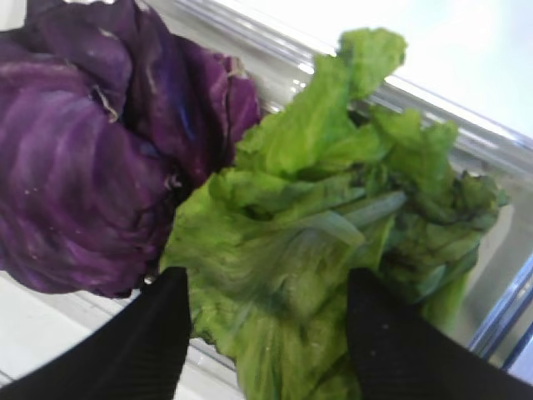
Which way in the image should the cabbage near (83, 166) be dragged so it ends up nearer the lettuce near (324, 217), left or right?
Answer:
Right.
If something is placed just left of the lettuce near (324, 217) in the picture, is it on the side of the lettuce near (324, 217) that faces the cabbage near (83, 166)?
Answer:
Yes.
